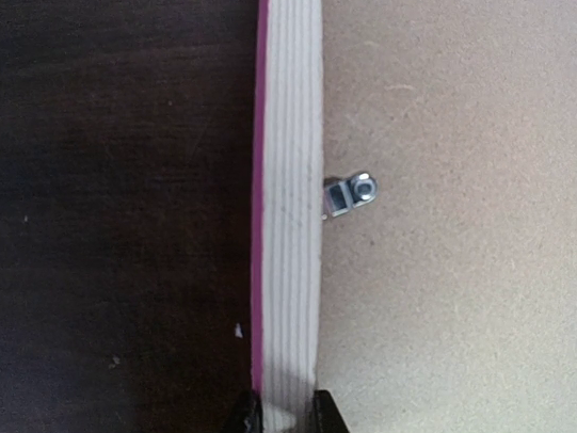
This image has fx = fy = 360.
Q: How far off is the spot at pixel x=437, y=410 from whoever took this picture?
A: 11.6 centimeters
Q: Roughly how far is the spot at pixel x=227, y=76 from the spot at pixel x=378, y=185 in the actual scene?
A: 5.5 centimeters
Q: What is the direct line distance between the spot at pixel x=572, y=391 and the spot at pixel x=534, y=112?
A: 15.0 centimeters
Q: Estimate the camera's range to the spot at pixel x=227, y=76.
A: 9.7 centimeters
Q: Which sits further from the lens, the spot at pixel x=572, y=391 or the spot at pixel x=378, y=185?
A: the spot at pixel x=572, y=391
Q: How far off is the spot at pixel x=534, y=112 from whoever took this picture?
A: 12.2 centimeters
Q: Depth order question: does the spot at pixel x=546, y=44 come after the spot at pixel x=297, y=284 going away from the camera?
A: yes
